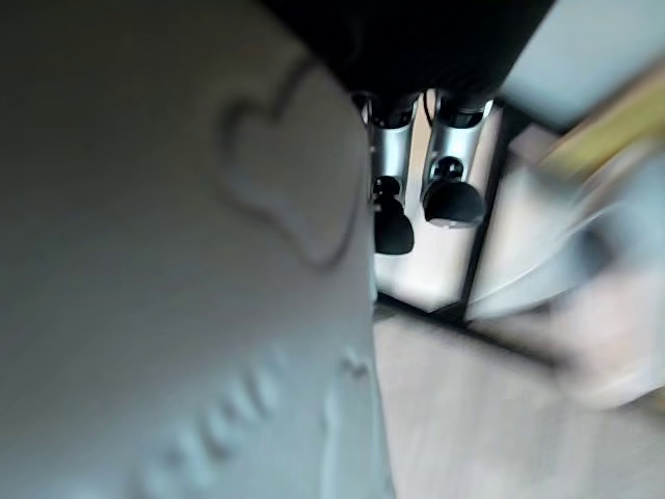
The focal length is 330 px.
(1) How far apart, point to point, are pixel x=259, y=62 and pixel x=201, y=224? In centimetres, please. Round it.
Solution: About 3 centimetres
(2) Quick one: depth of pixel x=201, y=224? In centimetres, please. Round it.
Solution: About 6 centimetres
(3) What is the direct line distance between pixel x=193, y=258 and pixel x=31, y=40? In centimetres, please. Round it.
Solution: About 5 centimetres
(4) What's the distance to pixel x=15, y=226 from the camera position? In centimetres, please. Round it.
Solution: About 6 centimetres
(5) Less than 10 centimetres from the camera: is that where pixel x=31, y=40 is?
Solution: Yes
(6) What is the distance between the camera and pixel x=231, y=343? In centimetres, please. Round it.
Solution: About 7 centimetres
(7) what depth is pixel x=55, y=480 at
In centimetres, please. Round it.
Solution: About 6 centimetres
